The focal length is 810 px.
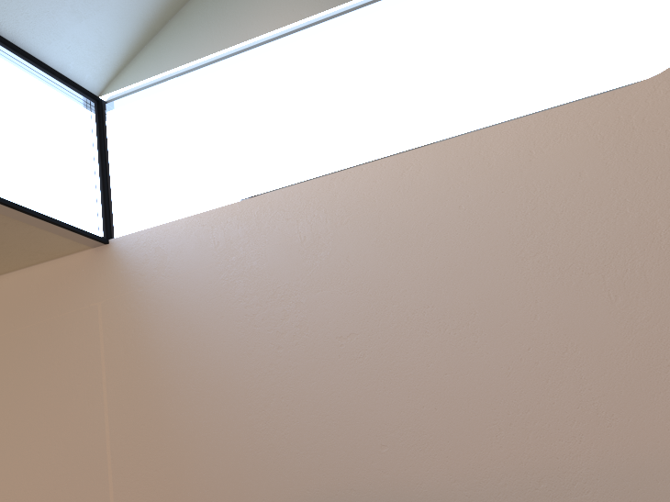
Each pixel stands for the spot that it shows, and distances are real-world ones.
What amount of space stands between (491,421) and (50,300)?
1.64 metres

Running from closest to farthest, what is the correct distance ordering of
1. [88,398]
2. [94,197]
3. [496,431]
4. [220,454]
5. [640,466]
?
[640,466] → [496,431] → [220,454] → [88,398] → [94,197]

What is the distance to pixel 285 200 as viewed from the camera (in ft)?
8.65

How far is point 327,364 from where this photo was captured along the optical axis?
242 centimetres

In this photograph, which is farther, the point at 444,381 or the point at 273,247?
the point at 273,247

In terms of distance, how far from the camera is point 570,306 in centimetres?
220

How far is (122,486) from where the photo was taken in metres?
2.58

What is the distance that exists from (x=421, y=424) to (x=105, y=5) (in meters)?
1.81

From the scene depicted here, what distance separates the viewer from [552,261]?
2.25 metres

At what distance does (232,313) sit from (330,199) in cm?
48

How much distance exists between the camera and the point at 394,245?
8.01 ft

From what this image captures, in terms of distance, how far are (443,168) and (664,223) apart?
0.63 metres

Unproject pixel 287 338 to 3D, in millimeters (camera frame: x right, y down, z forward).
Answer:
(-146, 269, 2491)

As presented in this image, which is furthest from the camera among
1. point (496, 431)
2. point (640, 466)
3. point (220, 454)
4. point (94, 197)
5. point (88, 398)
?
point (94, 197)

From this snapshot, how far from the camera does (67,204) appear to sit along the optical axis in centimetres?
279

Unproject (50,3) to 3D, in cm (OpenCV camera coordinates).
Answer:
(-96, -84, 271)

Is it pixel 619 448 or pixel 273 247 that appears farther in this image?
pixel 273 247

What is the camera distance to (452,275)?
2346mm

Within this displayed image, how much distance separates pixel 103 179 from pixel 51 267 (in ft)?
1.24

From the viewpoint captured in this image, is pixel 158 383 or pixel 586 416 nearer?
pixel 586 416

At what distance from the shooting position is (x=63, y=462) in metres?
2.69

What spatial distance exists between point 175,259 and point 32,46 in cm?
89

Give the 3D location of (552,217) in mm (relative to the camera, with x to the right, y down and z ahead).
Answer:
(598, -90, 2286)
